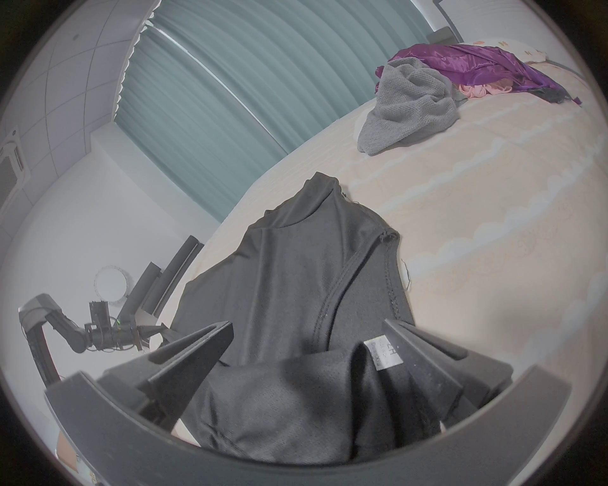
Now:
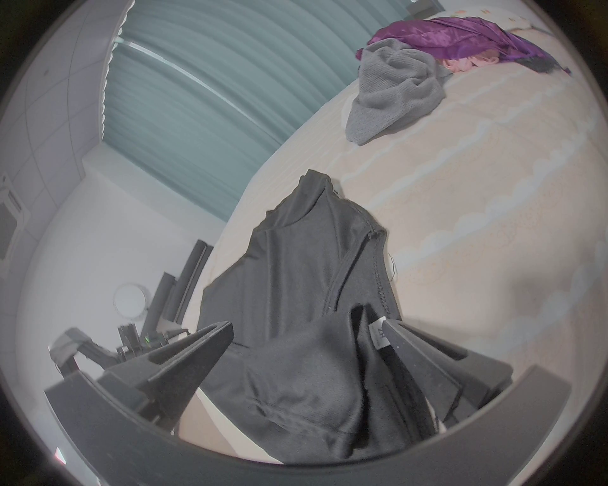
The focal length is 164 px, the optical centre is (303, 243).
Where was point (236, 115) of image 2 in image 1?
[249, 118]
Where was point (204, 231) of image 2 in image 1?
[197, 228]
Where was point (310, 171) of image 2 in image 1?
[317, 174]
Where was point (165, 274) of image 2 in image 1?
[151, 265]
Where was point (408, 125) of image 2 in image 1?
[422, 139]
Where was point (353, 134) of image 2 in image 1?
[365, 144]
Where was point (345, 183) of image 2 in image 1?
[353, 189]
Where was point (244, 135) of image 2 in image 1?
[254, 139]
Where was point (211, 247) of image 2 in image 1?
[202, 244]
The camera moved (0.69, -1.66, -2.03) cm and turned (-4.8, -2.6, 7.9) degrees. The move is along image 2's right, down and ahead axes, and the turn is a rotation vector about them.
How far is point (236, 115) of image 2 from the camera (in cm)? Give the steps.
In image 1: (249, 118)
Lens distortion: too large to triangulate
Depth by eye ≈ 123.4 cm
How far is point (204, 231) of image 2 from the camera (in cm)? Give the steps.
In image 1: (197, 228)
Lens distortion: too large to triangulate
Depth by eye ≈ 235.4 cm
